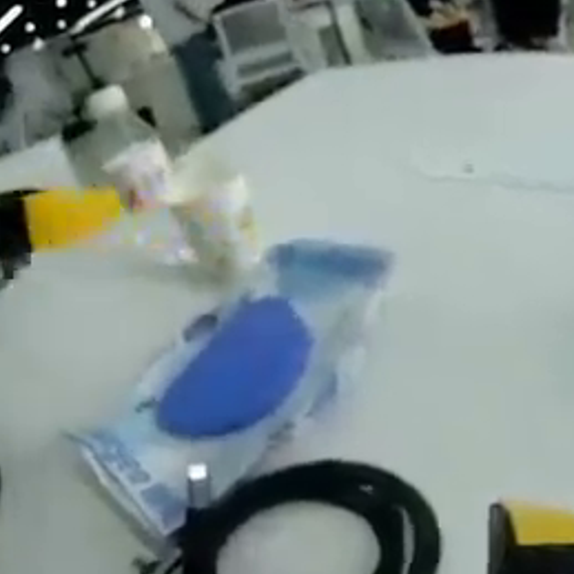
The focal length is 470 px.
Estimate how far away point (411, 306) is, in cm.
28.5
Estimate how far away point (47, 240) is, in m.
0.22
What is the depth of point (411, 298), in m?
0.29
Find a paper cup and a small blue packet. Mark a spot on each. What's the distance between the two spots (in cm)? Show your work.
Paper cup: pixel (209, 198), depth ≈ 34.3 cm
Small blue packet: pixel (258, 364), depth ≈ 27.2 cm
Offset in the image plane ≈ 11.8 cm
Depth offset = 34.3 - 27.2 = 7.1 cm
Total distance = √(offset in the image plane² + depth offset²) = √(11.8² + 7.1²) = 13.8 cm
